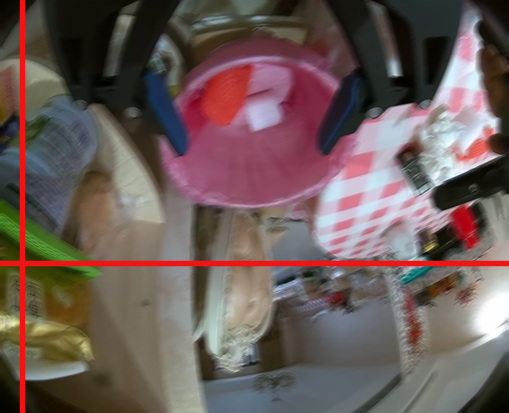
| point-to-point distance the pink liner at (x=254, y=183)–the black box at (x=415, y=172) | 28.9 centimetres |
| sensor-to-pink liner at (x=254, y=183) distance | 34.1 centimetres |
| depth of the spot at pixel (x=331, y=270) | 303.5 centimetres |
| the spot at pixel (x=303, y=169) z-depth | 31.0 centimetres |
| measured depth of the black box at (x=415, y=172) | 24.2 centimetres |
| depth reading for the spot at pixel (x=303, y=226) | 228.5 centimetres |
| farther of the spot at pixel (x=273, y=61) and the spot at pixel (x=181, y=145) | the spot at pixel (x=273, y=61) |
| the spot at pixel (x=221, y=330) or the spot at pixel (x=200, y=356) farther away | the spot at pixel (x=200, y=356) |
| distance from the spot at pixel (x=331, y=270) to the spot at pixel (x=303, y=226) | 137.2 centimetres |
